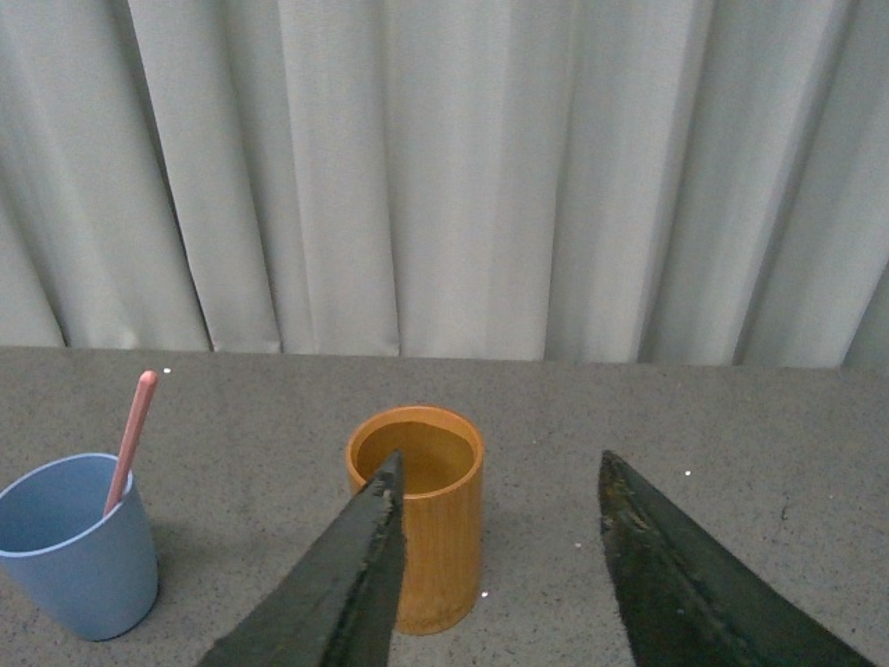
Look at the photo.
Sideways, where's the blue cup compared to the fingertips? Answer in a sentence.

I need to move sideways to line up with the blue cup, and the move is 8.3 inches left.

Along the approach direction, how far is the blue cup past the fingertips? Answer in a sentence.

Along where the gripper points, the separation between its tips and the blue cup is 5.0 inches.

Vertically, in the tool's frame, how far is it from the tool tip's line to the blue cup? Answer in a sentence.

The up/down offset of the blue cup from the tool axis, in the gripper's frame, is 7.7 inches down.

